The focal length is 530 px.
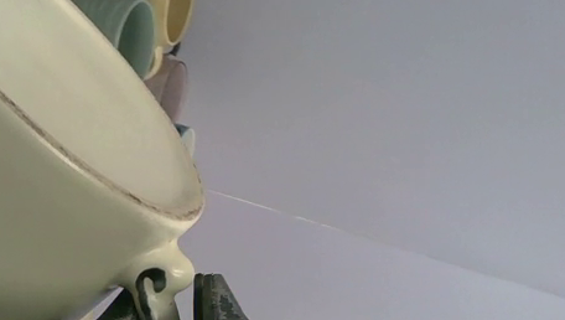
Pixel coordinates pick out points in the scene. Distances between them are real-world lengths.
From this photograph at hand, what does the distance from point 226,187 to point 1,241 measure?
89.7 centimetres

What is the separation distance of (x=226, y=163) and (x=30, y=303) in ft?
2.673

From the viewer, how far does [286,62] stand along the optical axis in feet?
2.184

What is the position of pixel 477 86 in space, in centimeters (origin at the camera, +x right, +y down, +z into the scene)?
(20.8, -7.9, 61.6)

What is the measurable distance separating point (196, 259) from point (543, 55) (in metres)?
0.612

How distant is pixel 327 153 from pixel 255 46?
0.208 m

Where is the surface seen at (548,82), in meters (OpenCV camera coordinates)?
(0.267, -0.078, 0.587)

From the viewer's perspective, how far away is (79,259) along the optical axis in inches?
3.50

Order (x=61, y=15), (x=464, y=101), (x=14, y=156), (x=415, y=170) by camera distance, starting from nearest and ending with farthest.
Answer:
(x=14, y=156) → (x=61, y=15) → (x=464, y=101) → (x=415, y=170)

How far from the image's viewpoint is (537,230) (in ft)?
2.640

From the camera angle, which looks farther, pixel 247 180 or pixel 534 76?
pixel 247 180

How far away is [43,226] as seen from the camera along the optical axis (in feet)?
0.269

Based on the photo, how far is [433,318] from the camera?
2.977 feet

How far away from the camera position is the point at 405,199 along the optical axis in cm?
83.0

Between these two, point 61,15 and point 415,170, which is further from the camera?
point 415,170

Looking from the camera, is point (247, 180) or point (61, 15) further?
point (247, 180)

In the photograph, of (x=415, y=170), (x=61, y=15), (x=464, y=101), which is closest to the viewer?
(x=61, y=15)

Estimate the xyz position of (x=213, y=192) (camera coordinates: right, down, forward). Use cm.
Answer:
(-13.3, 6.2, 100.0)

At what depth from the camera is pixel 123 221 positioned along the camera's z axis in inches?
3.56

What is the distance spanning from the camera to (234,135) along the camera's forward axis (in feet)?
2.717

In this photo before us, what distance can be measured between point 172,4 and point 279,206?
18.70 inches

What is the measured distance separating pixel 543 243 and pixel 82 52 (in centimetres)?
82.1

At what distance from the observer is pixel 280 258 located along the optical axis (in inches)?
37.11
